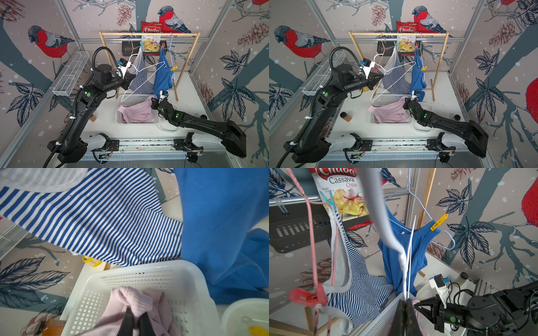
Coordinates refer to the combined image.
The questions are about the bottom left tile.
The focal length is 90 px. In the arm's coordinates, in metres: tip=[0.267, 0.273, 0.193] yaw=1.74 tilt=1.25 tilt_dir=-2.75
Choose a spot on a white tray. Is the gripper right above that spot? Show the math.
White tray: at (233, 313)
Spot straight below the gripper: (135, 304)
Offset right in the picture ≈ 0.090 m
Offset up in the picture ≈ 0.004 m
Picture right, in the arm's axes = (cos(yaw), sin(yaw)) = (cos(1.74), sin(1.74)) = (-0.168, 0.986)
Picture up, in the arm's axes = (-sin(yaw), cos(yaw)) = (-0.986, -0.168)
Move = offset right × picture right + offset up × picture up = 0.090 × (-0.168, 0.986) + 0.004 × (-0.986, -0.168) = (-0.019, 0.088) m
Goal = tip + move = (0.267, 0.273) + (-0.019, 0.088) = (0.248, 0.361) m
Distance to move = √((-0.019)² + 0.088²) = 0.090 m
Lined up (within 0.02 m)? 0.090 ≥ 0.02, so no
